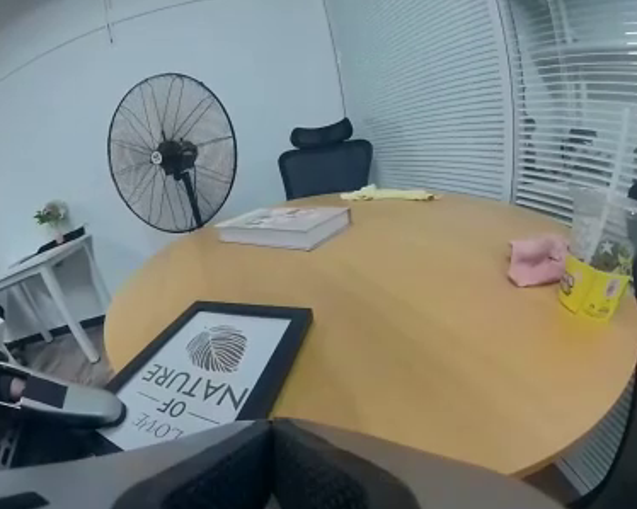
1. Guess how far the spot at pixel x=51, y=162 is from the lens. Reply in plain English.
Estimated at 122 cm.
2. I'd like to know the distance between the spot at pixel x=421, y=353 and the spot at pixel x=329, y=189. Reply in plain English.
Estimated: 128 cm.
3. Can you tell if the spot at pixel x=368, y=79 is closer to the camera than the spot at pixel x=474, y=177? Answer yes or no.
No.
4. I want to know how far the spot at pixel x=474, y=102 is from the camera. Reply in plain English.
Looks like 77 cm.
